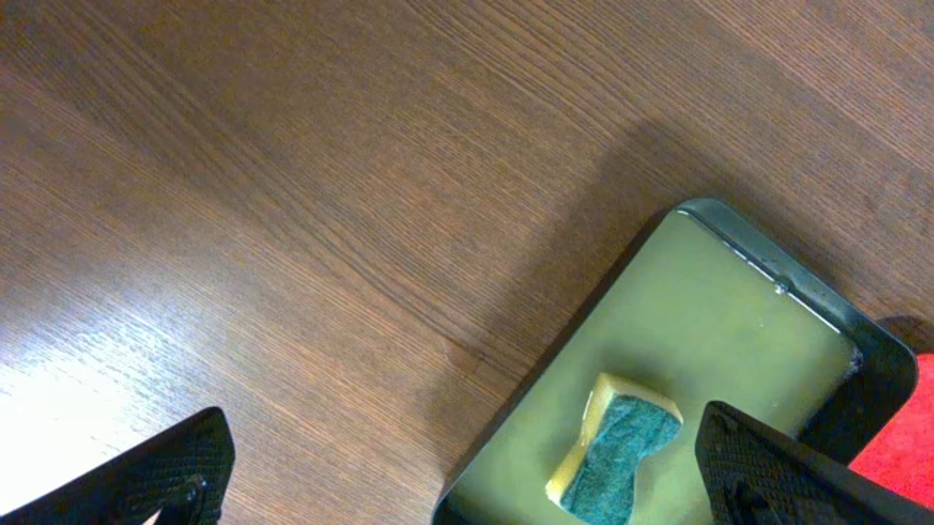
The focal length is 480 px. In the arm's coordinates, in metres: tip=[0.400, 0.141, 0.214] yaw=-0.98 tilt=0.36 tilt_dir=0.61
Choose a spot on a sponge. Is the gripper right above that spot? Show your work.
Sponge: at (634, 420)
Going straight down, the gripper lands at: (469, 283)
Offset right in the image ≈ 0.103 m
Offset up in the image ≈ -0.081 m
Image right, in the arm's axes = (cos(yaw), sin(yaw)) = (cos(-0.98), sin(-0.98)) = (0.557, -0.830)
Image up, in the arm's axes = (-sin(yaw), cos(yaw)) = (0.830, 0.557)
Move = offset right × image right + offset up × image up = 0.103 × (0.557, -0.830) + (-0.081) × (0.830, 0.557) = (-0.010, -0.131) m
Target = tip + move = (0.400, 0.141) + (-0.010, -0.131) = (0.390, 0.010) m
Length of the move = √((-0.010)² + (-0.131)²) = 0.131 m
Lined up (within 0.02 m)? 0.131 ≥ 0.02, so no
